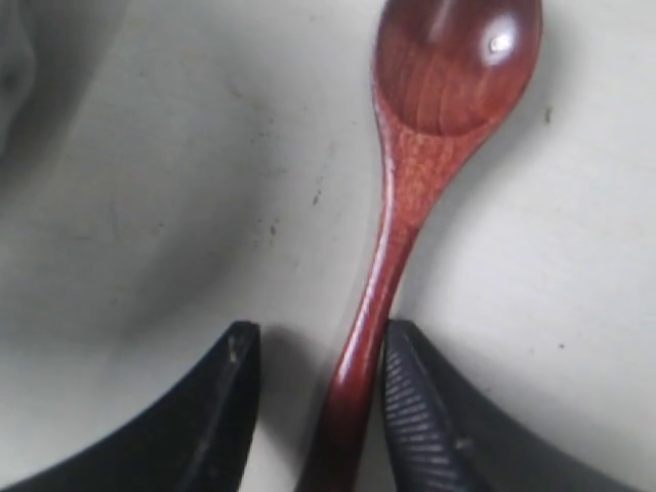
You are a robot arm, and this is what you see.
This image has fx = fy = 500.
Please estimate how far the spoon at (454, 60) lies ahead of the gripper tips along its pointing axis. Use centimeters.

1.3 cm.

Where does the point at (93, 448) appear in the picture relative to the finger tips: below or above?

Below.

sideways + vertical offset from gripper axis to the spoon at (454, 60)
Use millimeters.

28 mm to the right / 67 mm up.

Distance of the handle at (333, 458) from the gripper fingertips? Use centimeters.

2.1 cm.

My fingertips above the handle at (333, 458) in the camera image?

Yes.

